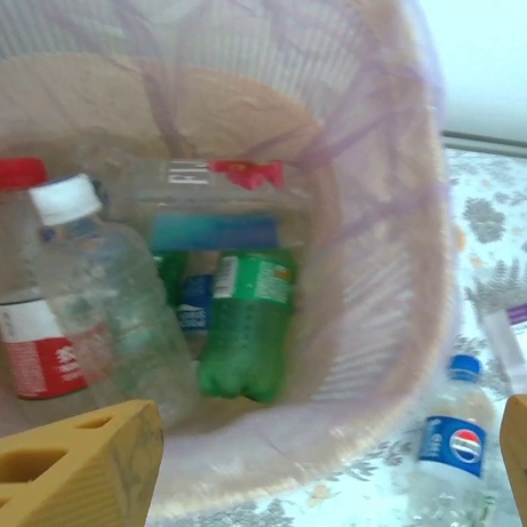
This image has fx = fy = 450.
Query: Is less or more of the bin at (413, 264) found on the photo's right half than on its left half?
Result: more
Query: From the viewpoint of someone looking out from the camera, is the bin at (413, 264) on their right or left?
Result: right
